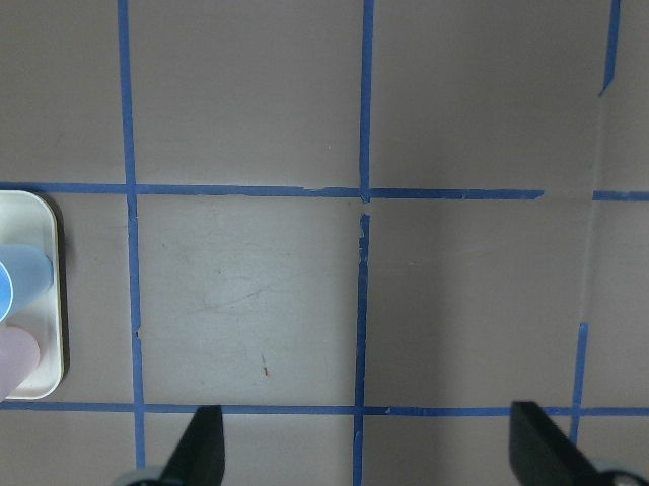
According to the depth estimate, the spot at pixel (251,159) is 0.48 m from the camera.
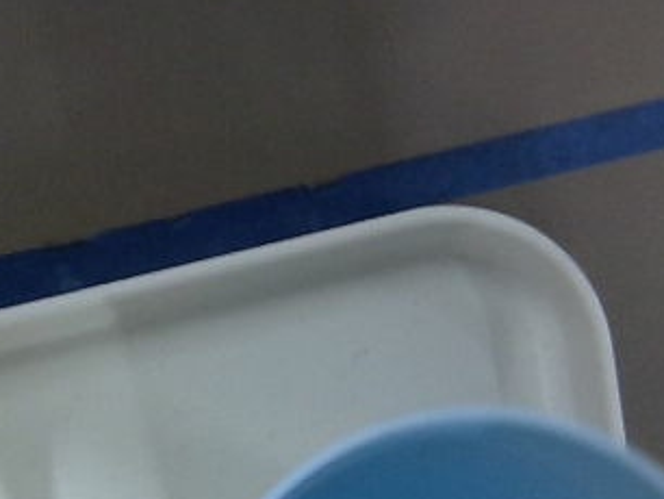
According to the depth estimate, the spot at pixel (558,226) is 0.21 m from the camera.
